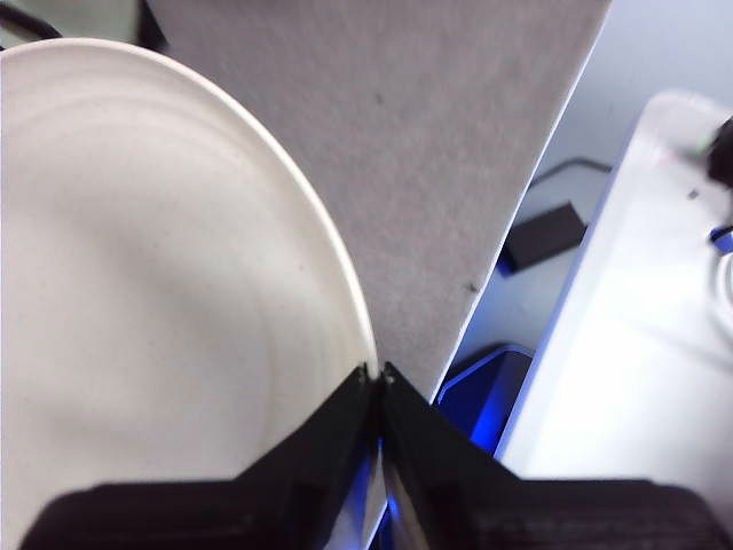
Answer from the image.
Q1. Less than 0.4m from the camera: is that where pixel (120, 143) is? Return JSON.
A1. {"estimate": true}

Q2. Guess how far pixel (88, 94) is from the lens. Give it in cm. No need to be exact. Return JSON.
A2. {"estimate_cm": 15}

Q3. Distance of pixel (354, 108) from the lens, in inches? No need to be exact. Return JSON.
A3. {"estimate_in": 15}

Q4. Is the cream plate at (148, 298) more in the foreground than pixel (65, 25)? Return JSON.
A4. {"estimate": true}

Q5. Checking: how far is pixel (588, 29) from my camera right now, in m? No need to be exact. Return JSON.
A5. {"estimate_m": 0.41}

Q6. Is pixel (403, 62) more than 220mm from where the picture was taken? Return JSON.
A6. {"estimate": true}

